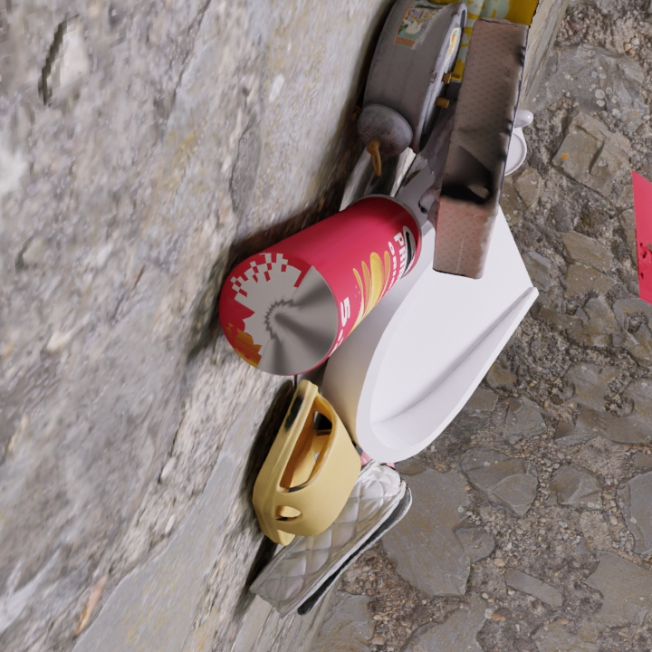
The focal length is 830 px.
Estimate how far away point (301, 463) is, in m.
0.730
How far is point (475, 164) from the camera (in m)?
0.583
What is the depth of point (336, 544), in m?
0.901
